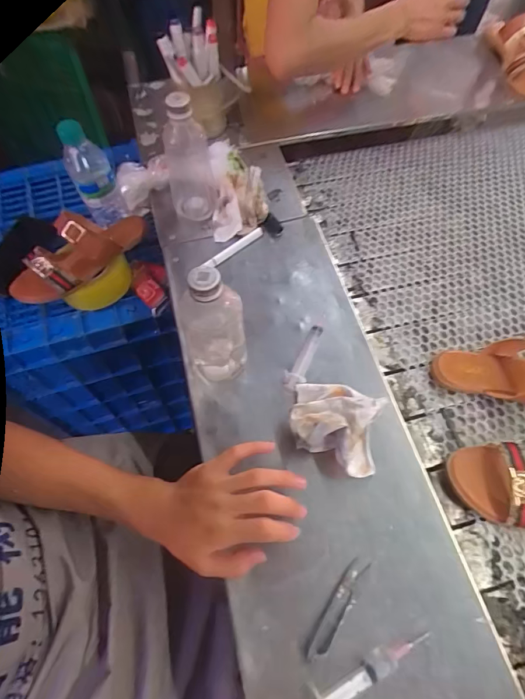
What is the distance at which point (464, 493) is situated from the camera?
1.500 feet

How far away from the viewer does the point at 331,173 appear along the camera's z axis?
28.77 inches

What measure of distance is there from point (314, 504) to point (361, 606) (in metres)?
0.104

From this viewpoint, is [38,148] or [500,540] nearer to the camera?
[500,540]

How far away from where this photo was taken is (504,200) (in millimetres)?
692

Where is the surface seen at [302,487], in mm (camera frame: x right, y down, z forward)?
(42, 144, 406)

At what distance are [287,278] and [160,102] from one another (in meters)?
0.472

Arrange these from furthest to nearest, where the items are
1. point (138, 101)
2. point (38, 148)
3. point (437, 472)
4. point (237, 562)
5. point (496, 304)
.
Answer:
point (38, 148)
point (138, 101)
point (496, 304)
point (437, 472)
point (237, 562)

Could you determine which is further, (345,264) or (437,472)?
(345,264)

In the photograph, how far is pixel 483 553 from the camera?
0.435 meters

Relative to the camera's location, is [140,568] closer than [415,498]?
No

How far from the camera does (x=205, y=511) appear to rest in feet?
1.281

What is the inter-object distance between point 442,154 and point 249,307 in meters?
0.545

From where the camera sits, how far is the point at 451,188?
0.709 metres

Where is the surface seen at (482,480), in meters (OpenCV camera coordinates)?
(0.256, 0.153, 0.453)

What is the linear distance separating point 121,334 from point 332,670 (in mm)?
544

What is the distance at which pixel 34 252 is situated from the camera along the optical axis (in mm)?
579

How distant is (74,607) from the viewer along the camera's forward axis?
1.334 ft

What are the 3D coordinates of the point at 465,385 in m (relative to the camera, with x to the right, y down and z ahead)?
(0.268, 0.048, 0.512)

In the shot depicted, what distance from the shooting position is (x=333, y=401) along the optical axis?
18.17 inches

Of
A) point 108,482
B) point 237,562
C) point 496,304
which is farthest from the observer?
point 496,304

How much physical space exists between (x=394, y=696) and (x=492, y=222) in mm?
682

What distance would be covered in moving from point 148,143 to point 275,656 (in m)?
0.787
